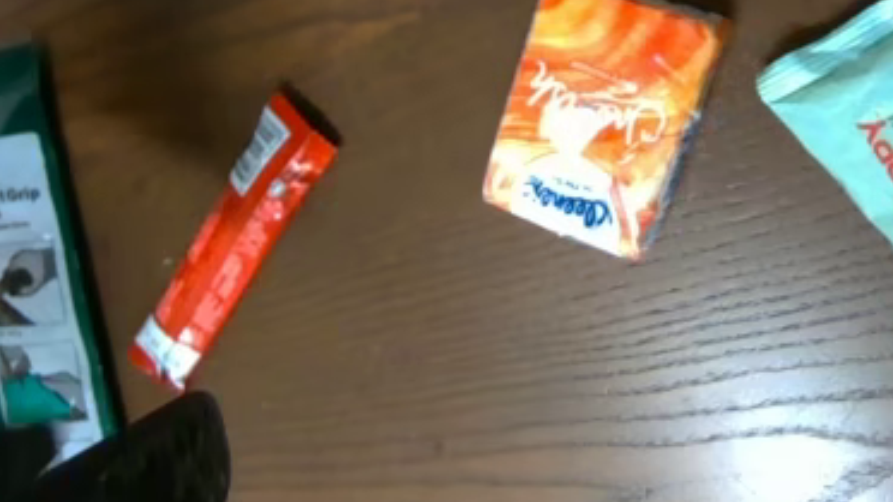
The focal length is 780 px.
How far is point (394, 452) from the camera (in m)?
0.309
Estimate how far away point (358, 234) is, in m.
0.297
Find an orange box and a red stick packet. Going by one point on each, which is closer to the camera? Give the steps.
Orange box: at (620, 54), depth ≈ 21.4 cm
Red stick packet: at (284, 162), depth ≈ 29.3 cm
Comparison: 21.4 < 29.3
Closer: orange box
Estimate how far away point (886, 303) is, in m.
0.229
